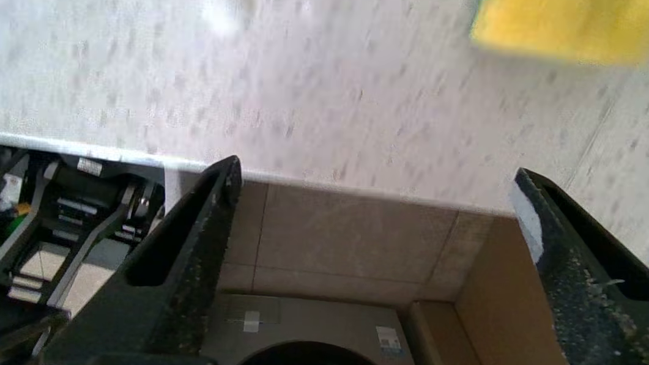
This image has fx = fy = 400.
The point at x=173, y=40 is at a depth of 13.3 centimeters.
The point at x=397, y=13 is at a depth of 13.6 centimeters.
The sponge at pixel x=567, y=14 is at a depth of 11.6 centimeters.
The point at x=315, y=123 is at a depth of 15.1 centimeters.
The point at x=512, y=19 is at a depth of 11.6 centimeters.
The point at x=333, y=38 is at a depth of 13.8 centimeters.
